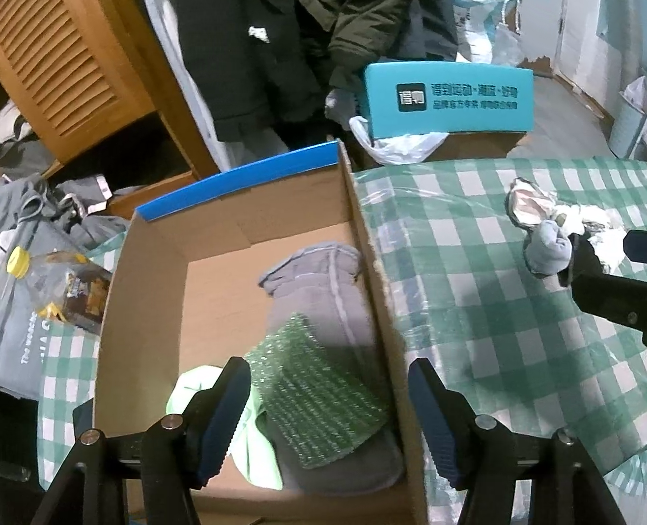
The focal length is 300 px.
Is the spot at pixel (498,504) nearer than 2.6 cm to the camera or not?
nope
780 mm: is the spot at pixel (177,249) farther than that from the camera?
nope
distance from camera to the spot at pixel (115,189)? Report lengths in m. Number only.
0.780
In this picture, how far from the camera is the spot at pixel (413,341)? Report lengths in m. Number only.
0.249
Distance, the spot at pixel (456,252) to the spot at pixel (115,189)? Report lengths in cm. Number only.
97.0
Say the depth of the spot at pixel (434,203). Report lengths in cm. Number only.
32.7
